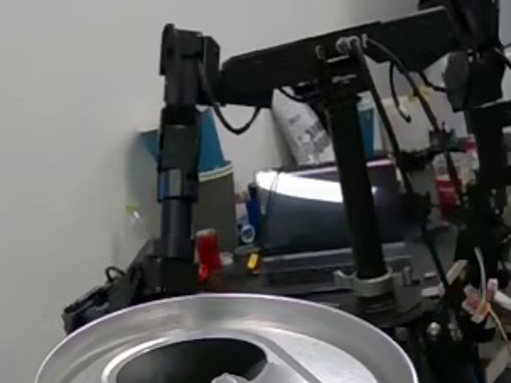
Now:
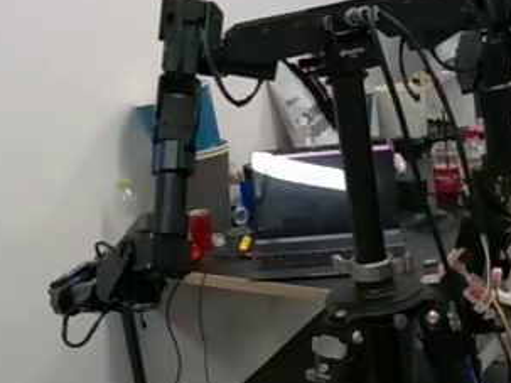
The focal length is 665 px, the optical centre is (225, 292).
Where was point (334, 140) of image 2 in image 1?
[334, 158]
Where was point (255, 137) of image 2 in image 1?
[258, 157]
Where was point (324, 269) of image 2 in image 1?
[327, 284]
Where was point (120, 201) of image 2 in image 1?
[129, 224]
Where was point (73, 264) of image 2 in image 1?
[86, 288]
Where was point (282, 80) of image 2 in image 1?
[281, 102]
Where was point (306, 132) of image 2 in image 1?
[309, 149]
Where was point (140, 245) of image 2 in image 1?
[149, 270]
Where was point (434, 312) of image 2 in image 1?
[435, 324]
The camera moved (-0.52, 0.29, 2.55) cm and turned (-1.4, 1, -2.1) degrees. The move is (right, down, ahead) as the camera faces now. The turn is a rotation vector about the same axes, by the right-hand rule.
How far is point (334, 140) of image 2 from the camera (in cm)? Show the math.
In image 1: (334, 158)
Lens distortion: small
Without the rotation = (334, 158) rotated by (1.4, -1, 2.1) degrees = (328, 145)
Shift in x = 328 - 334 = -6 px, too small to triangulate
Depth ≈ 229.0 cm
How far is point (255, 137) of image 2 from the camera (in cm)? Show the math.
In image 1: (258, 157)
Lens distortion: small
Without the rotation = (258, 157) rotated by (1.4, -1, 2.1) degrees = (252, 141)
Shift in y = 141 - 137 = 4 px, too small to triangulate
Depth ≈ 223.2 cm
